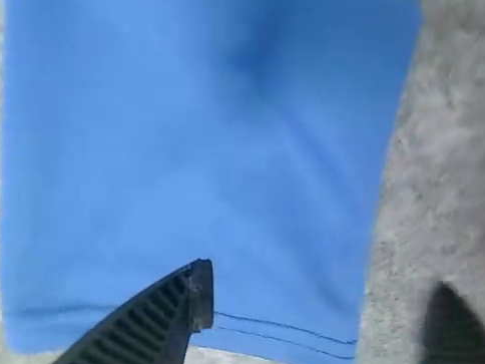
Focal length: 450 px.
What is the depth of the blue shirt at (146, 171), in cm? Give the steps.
Real size ≈ 16.6 cm
Opposite edges: (1, 171), (380, 171)
Apparent size = 380 - 1 = 379 px
Distance = focal length · real size / apparent size = 450 · 16.6 / 379 = 19.7 cm
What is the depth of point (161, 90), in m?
0.185
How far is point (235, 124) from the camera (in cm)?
18.8
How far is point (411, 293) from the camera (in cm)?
21.0
